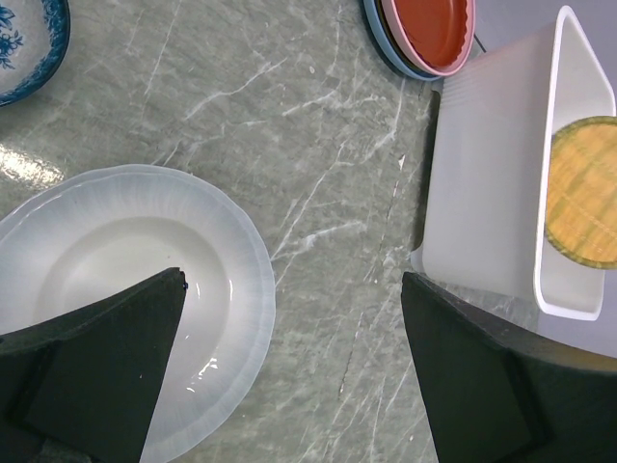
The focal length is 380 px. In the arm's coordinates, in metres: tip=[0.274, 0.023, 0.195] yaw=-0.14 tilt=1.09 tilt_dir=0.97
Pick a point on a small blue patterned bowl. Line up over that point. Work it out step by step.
Small blue patterned bowl: pixel (35, 26)
Going straight down, the gripper lands at: (151, 262)
Error right in the picture ≈ -0.076 m
Error up in the picture ≈ 0.145 m
Picture right, in the arm's axes = (cos(yaw), sin(yaw)) = (cos(-0.14), sin(-0.14)) = (0.990, -0.140)
Picture up, in the arm's axes = (-sin(yaw), cos(yaw)) = (0.140, 0.990)
Move = error right * picture right + error up * picture up = -0.076 * (0.990, -0.140) + 0.145 * (0.140, 0.990) = (-0.055, 0.154) m
Goal = tip + move = (0.274, 0.023) + (-0.055, 0.154) = (0.219, 0.177) m
Length of the move = sqrt((-0.055)^2 + 0.154^2) = 0.164 m
Lined up to begin with (within 0.02 m)? 0.164 >= 0.02, so no
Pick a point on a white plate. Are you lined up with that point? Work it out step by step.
White plate: pixel (114, 226)
Going straight down, the gripper lands at: (151, 262)
Error right in the picture ≈ -0.030 m
Error up in the picture ≈ 0.025 m
Picture right, in the arm's axes = (cos(yaw), sin(yaw)) = (cos(-0.14), sin(-0.14)) = (0.990, -0.140)
Picture up, in the arm's axes = (-sin(yaw), cos(yaw)) = (0.140, 0.990)
Move = error right * picture right + error up * picture up = -0.030 * (0.990, -0.140) + 0.025 * (0.140, 0.990) = (-0.026, 0.029) m
Goal = tip + move = (0.274, 0.023) + (-0.026, 0.029) = (0.248, 0.052) m
Length of the move = sqrt((-0.026)^2 + 0.029^2) = 0.039 m
Lined up (within 0.02 m)? 0.039 >= 0.02, so no
